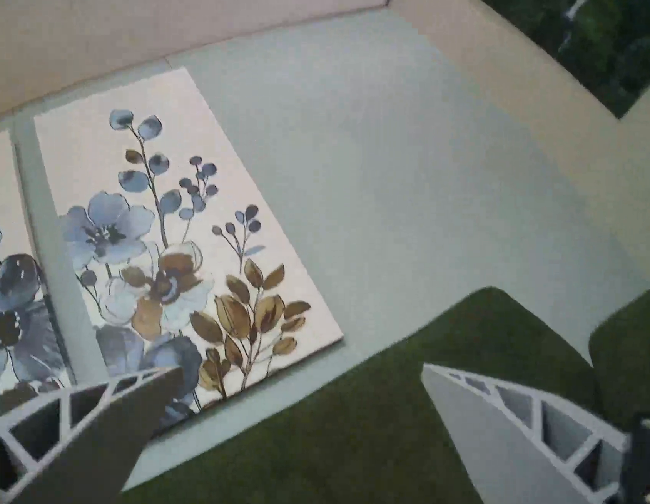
Say the depth of the point at (112, 407). In cm, please. Answer: 7.7cm
Roughly how far is the point at (92, 272) from the point at (351, 158) in the actual scene (cm)? Answer: 94.6cm
Check: the point at (559, 259) nearer than 99cm to camera? Write 1 for yes and 0 for no. Answer: 0
When you look at this picture and think about how far things are from the camera, which would you say is nearer, the point at (649, 123) or the point at (92, 272)? Answer: The point at (92, 272)
